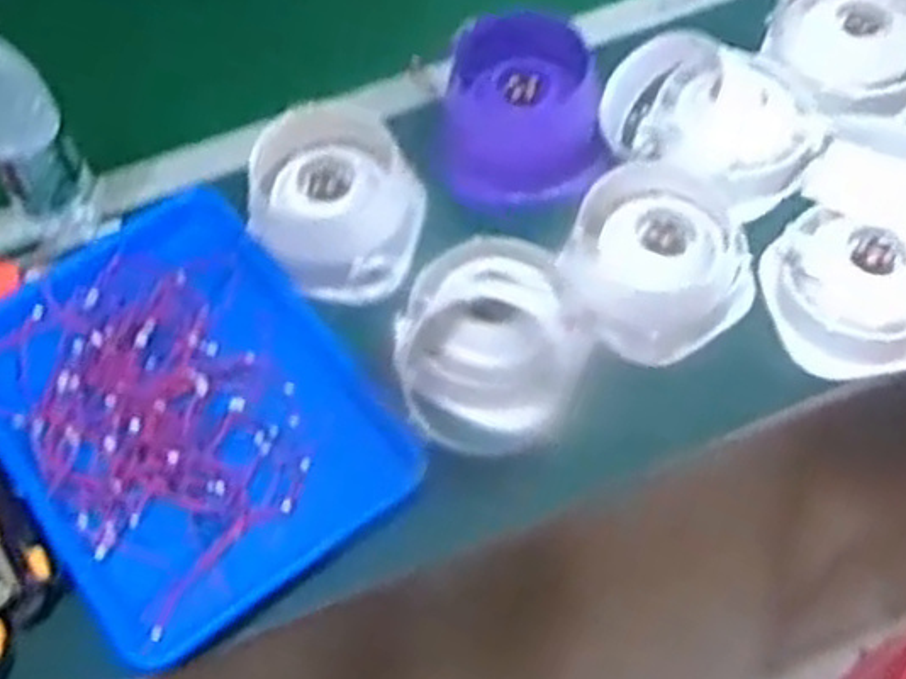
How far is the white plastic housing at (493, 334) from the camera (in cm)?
90.8
